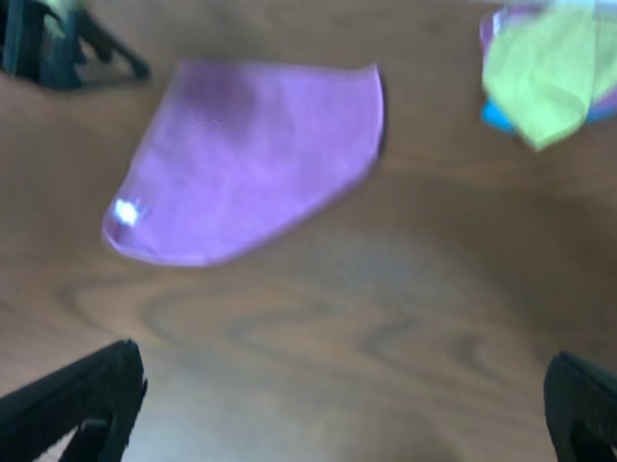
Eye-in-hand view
the spot at pixel (x=514, y=297) z distance from camera (m): 0.42
range to the spot at pixel (x=469, y=21) (m): 0.60
depth difference (the spot at pixel (x=499, y=96) farther than the spot at pixel (x=142, y=419)) (m): 0.09
closer: the spot at pixel (x=284, y=216) or the spot at pixel (x=127, y=54): spot at pixel (x=127, y=54)
camera depth of the spot at pixel (x=266, y=316) (m): 0.44
Euclidean the spot at pixel (x=266, y=316)–the spot at pixel (x=514, y=297) (m): 0.26
3D distance between the spot at pixel (x=127, y=54) and the spot at pixel (x=469, y=21) (m): 0.49
